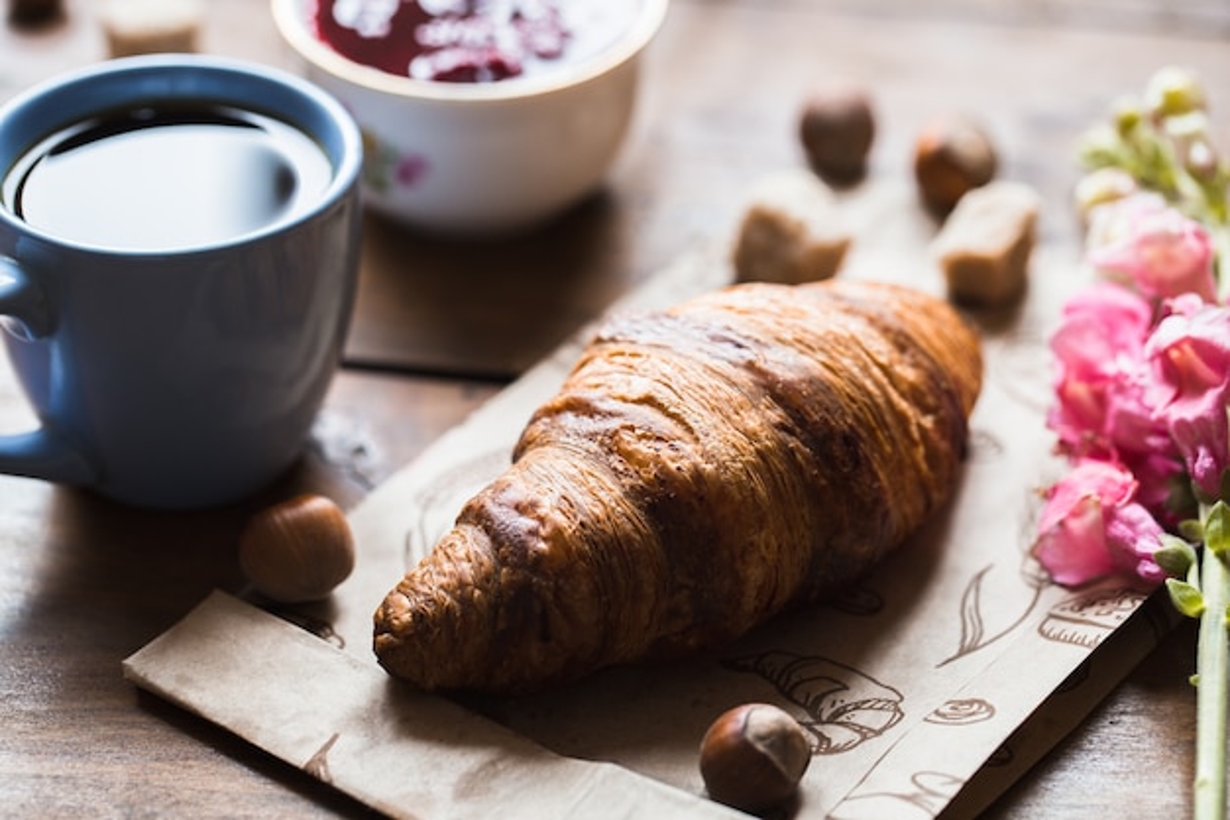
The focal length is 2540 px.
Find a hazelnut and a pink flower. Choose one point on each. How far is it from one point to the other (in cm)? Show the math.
Hazelnut: at (297, 549), depth: about 45.6 cm
Pink flower: at (1105, 376), depth: about 47.8 cm
Gap across the image: about 15.2 cm
Depth gap = 47.8 - 45.6 = 2.2 cm
Distance = sqrt(gap across the image^2 + depth gap^2) = sqrt(15.2^2 + 2.2^2) = 15.4 cm
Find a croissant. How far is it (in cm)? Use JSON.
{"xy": [692, 486], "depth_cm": 43.9}
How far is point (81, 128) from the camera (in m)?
0.479
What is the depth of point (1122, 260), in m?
0.492
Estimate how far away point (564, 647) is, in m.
0.433
